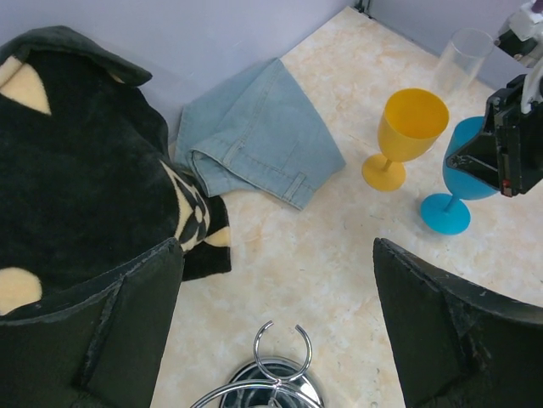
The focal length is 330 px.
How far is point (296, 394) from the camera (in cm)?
43.5
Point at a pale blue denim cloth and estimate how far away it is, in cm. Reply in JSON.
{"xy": [253, 135], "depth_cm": 59.0}
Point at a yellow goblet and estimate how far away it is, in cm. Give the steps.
Position in the image: (416, 115)
Endpoints: (380, 122), (421, 154)
Span in pixels = sqrt((421 - 380)^2 + (154 - 122)^2) = 52 px
Real span: about 7.2 cm
Depth = focal length * real span / span in pixels = 330 * 7.2 / 52 = 45.7 cm
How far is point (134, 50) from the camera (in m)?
0.468
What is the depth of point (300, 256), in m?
0.529
